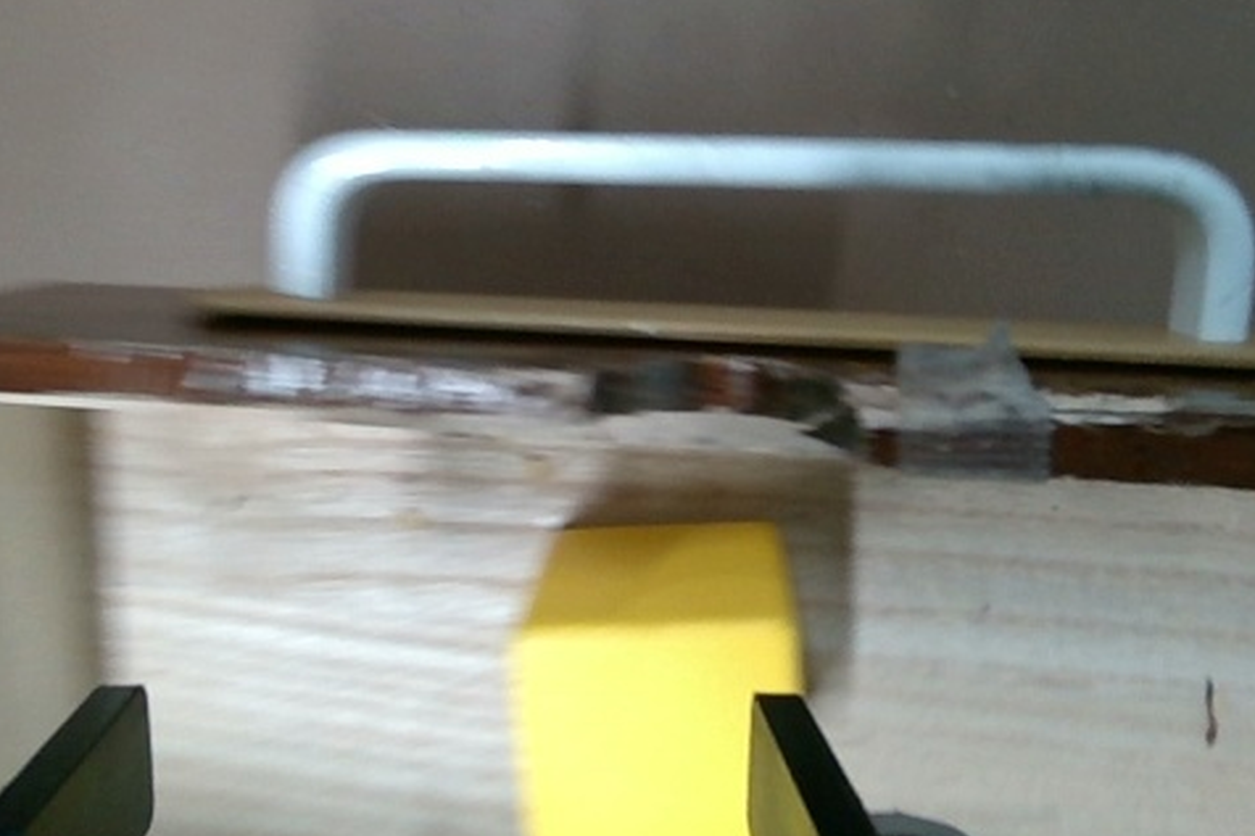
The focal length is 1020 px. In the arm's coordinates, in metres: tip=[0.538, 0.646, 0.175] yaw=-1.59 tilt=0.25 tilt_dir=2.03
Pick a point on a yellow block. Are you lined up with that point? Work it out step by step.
Yellow block: at (647, 644)
Where the gripper would land: (535, 562)
Error right in the image ≈ 0.027 m
Error up in the image ≈ 0.003 m
Image right, in the arm's axes = (cos(yaw), sin(yaw)) = (cos(-1.59), sin(-1.59)) = (-0.019, -1.000)
Image up, in the arm's axes = (-sin(yaw), cos(yaw)) = (1.000, -0.019)
Move = error right * image right + error up * image up = 0.027 * (-0.019, -1.000) + 0.003 * (1.000, -0.019) = (0.002, -0.027) m
Target = tip + move = (0.538, 0.646) + (0.002, -0.027) = (0.540, 0.619) m
Length of the move = sqrt(0.002^2 + (-0.027)^2) = 0.027 m
Lined up (within 0.02 m)? 0.027 >= 0.02, so no
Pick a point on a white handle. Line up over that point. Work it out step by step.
White handle: at (1211, 309)
Where the gripper would land: (535, 562)
Error right in the image ≈ 0.118 m
Error up in the image ≈ 0.062 m
Image right, in the arm's axes = (cos(yaw), sin(yaw)) = (cos(-1.59), sin(-1.59)) = (-0.019, -1.000)
Image up, in the arm's axes = (-sin(yaw), cos(yaw)) = (1.000, -0.019)
Move = error right * image right + error up * image up = 0.118 * (-0.019, -1.000) + 0.062 * (1.000, -0.019) = (0.060, -0.119) m
Target = tip + move = (0.538, 0.646) + (0.060, -0.119) = (0.598, 0.527) m
Length of the move = sqrt(0.060^2 + (-0.119)^2) = 0.133 m
Lined up to begin with (within 0.02 m)? 0.133 >= 0.02, so no
